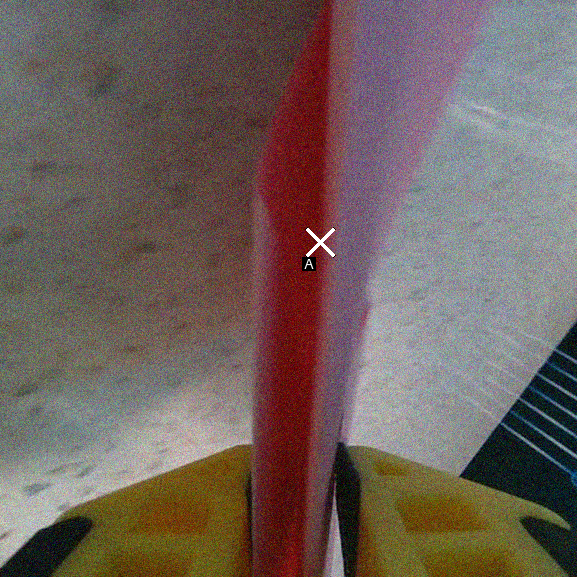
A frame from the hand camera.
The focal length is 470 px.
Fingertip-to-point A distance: 46 mm.
